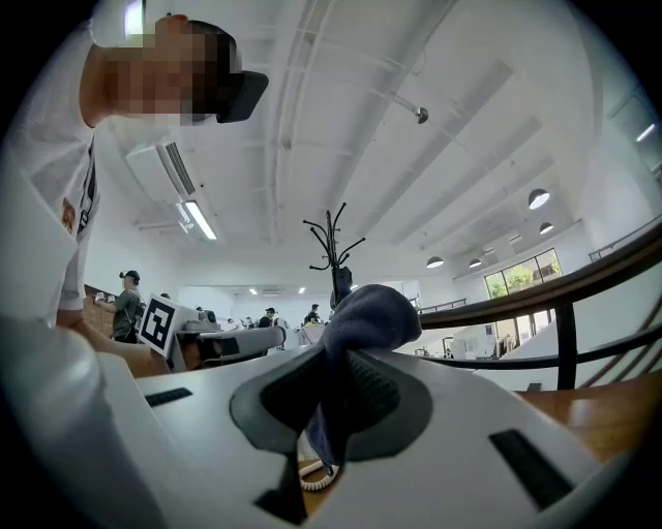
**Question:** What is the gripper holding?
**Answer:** A dark blue-grey cloth item

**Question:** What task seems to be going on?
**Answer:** Picking up or moving a fabric item

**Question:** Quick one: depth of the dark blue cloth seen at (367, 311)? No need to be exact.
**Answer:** 0.1 m

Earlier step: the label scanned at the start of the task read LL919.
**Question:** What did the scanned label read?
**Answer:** The scanned label read LL919.

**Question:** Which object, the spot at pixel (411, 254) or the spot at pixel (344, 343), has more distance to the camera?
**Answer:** the spot at pixel (411, 254)

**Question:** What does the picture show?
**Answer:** A fisheye view from a gripper in a bright white room, with a bunched dark cloth at its jaws, a coat rack behind it, a curved railing on the right and several people around.

